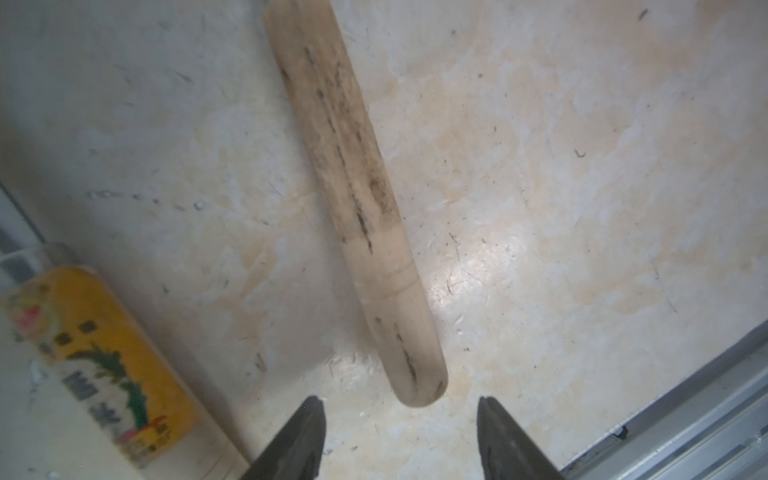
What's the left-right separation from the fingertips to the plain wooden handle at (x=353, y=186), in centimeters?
1.1 centimeters left.
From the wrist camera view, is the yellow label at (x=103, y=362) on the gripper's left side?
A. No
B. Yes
B
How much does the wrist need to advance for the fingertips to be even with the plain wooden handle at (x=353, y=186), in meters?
0.015 meters.
